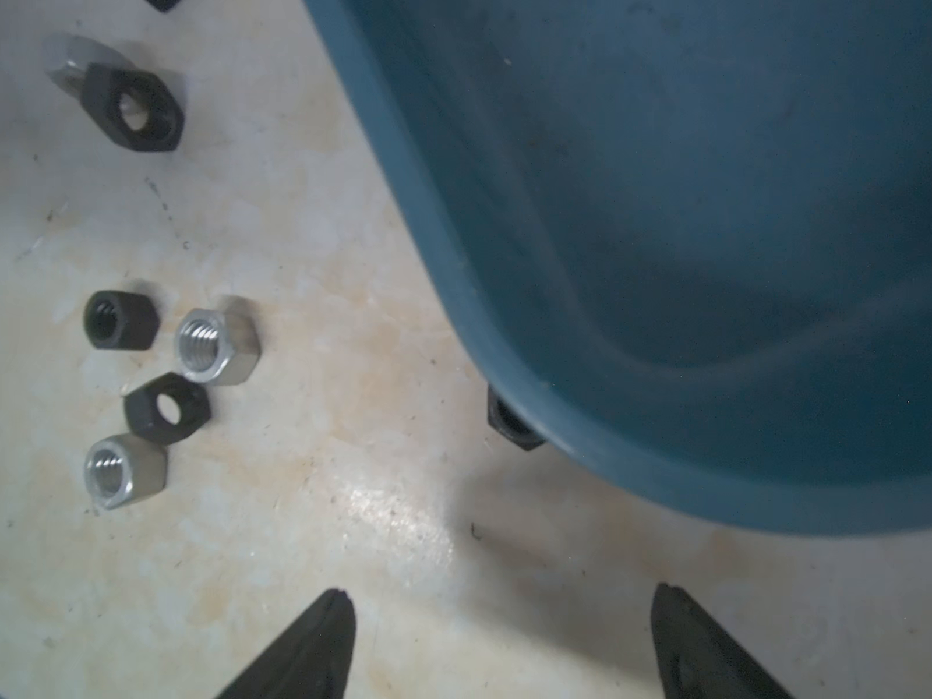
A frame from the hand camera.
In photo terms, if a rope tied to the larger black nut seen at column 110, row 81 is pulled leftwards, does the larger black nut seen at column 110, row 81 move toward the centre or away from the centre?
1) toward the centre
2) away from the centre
2)
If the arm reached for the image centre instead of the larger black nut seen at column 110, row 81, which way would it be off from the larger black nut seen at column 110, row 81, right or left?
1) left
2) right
2)
